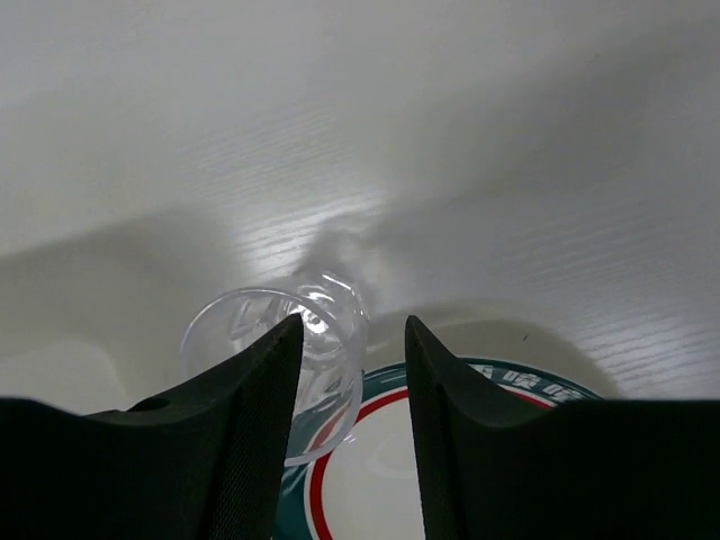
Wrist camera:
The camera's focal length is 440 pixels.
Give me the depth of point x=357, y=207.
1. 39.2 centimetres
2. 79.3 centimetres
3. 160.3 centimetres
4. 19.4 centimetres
4
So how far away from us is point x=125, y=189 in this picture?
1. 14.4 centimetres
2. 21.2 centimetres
2
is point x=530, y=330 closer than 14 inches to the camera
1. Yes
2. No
1
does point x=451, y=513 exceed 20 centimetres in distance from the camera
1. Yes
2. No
2
